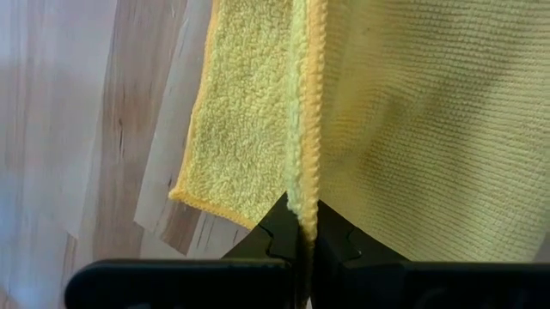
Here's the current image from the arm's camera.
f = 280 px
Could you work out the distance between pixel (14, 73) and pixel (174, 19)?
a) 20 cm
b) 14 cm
b
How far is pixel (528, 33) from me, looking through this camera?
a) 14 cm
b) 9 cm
b
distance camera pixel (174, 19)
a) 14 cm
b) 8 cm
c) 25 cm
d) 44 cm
a
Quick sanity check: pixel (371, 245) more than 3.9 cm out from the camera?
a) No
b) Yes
b
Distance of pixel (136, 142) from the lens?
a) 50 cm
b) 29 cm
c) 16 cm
c
